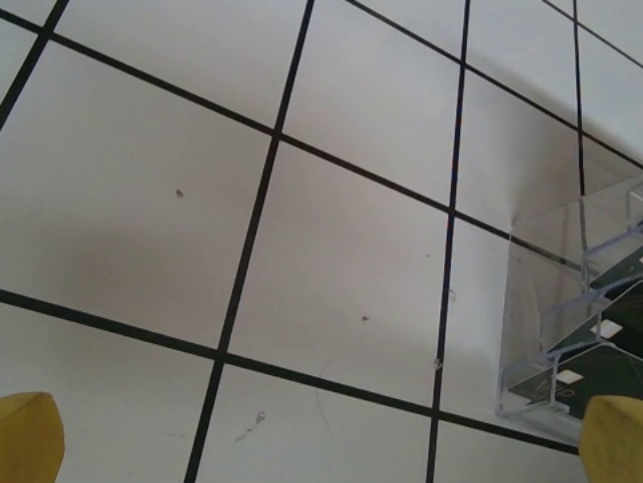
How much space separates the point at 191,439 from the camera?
18.3 centimetres

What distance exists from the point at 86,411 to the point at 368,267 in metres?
0.126

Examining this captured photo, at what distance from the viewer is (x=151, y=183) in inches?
7.96

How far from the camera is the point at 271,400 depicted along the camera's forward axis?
7.87 inches

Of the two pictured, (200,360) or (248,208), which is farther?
(248,208)

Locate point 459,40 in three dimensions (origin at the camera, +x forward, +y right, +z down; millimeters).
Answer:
(316, 83, -121)

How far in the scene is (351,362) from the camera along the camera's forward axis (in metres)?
0.220

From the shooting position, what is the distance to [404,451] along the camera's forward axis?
8.67 inches

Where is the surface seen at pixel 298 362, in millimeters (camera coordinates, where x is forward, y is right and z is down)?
(210, -9, 48)

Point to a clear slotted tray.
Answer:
(556, 239)

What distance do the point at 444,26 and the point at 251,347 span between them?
0.227 metres

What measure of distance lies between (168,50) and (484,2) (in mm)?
222

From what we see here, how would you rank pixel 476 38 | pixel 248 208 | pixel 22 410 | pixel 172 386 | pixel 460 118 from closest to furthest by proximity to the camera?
pixel 22 410
pixel 172 386
pixel 248 208
pixel 460 118
pixel 476 38

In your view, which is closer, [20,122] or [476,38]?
[20,122]

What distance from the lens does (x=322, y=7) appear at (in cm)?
27.1

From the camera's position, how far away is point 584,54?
380 mm

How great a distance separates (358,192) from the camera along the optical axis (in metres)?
0.247

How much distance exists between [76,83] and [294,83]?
0.315 feet
